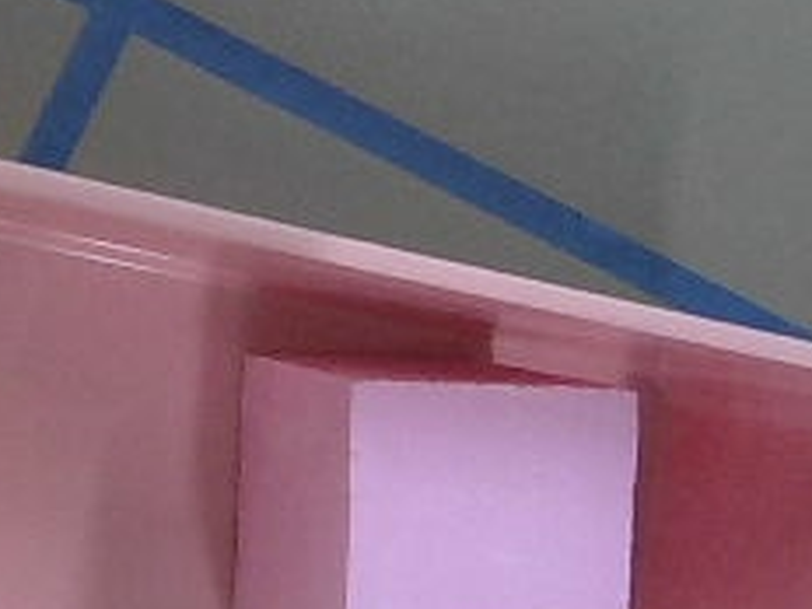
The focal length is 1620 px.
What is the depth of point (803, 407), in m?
0.342
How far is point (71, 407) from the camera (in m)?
0.336
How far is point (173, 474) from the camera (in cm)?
34.3
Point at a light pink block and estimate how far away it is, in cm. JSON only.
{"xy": [432, 509], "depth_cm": 29.5}
